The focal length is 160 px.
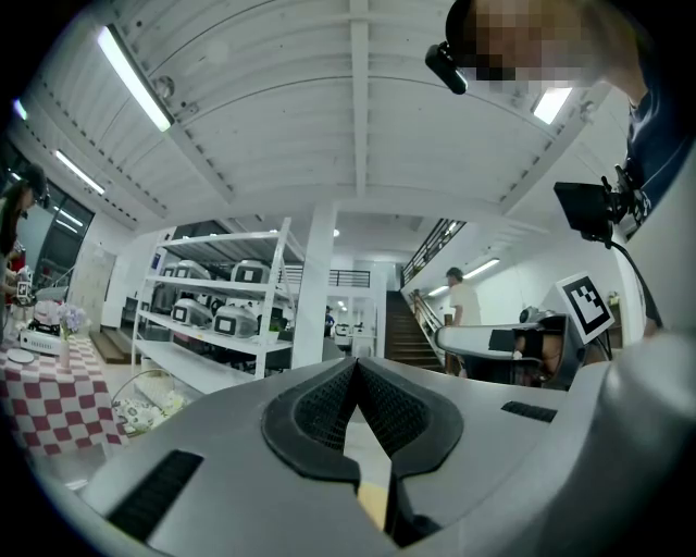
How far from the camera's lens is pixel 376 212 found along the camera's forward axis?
197.3 centimetres

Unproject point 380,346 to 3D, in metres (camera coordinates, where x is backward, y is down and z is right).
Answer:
(-3.277, 1.463, 0.564)

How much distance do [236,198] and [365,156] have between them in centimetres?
195.0

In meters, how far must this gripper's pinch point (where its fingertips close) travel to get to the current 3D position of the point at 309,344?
1.44

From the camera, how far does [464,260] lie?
353.2cm

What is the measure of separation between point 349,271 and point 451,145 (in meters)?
6.32

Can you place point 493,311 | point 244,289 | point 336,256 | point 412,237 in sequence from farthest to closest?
1. point 336,256
2. point 412,237
3. point 493,311
4. point 244,289

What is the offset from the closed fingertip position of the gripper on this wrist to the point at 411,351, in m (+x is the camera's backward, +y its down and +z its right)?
(-3.442, 1.711, 1.362)

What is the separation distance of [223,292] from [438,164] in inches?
105.73

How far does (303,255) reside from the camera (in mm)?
1644

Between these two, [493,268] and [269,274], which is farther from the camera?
[493,268]

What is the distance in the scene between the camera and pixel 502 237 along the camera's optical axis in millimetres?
2486

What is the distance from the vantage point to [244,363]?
5.864 ft

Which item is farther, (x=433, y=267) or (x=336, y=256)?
(x=336, y=256)

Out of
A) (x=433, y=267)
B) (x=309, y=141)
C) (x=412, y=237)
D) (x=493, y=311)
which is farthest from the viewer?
(x=412, y=237)

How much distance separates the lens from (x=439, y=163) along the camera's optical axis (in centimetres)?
147.1

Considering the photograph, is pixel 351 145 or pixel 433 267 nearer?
pixel 351 145

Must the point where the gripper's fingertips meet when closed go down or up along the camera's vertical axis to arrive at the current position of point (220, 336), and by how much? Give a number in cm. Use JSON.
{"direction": "down", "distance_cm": 40.9}

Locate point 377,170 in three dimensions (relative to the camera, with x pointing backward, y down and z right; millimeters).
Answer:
(-1672, -1216, 281)

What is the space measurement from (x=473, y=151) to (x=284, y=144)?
196.8 centimetres

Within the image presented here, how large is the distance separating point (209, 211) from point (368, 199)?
2.48m

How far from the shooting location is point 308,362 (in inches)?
52.43

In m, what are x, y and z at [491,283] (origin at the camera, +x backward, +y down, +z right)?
(-3.304, 0.157, 3.333)

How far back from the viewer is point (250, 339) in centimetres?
114.2

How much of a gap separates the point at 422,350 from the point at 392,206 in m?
3.32

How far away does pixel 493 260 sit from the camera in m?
2.66

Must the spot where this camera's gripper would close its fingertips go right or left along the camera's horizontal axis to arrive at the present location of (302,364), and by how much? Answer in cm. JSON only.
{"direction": "left", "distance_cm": 45.0}
